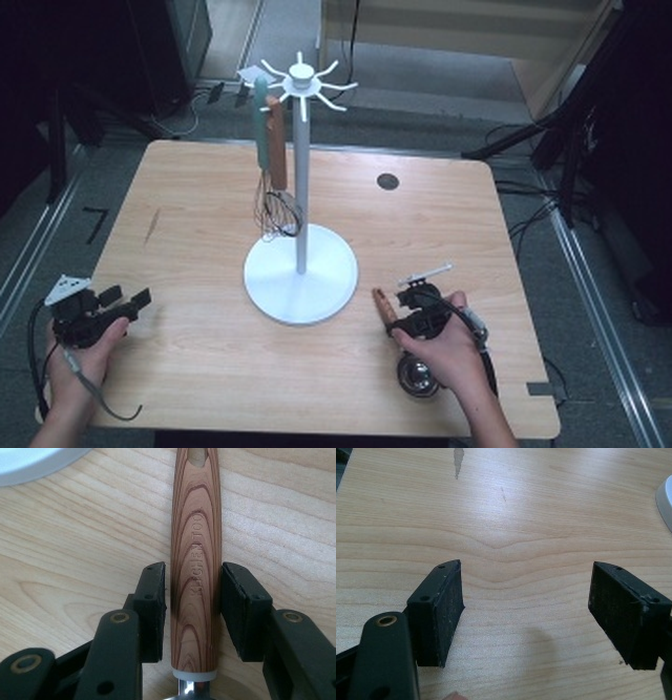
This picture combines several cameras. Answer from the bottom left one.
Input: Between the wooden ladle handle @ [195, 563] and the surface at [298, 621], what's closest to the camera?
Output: the surface at [298, 621]
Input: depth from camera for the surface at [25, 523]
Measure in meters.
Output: 0.135 meters
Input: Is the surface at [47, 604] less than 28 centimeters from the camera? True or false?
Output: true
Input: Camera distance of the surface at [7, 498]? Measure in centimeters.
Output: 13.7 centimeters
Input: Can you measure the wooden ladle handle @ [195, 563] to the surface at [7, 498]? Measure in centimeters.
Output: 12.1 centimeters
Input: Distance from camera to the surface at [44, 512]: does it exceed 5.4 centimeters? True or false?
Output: true
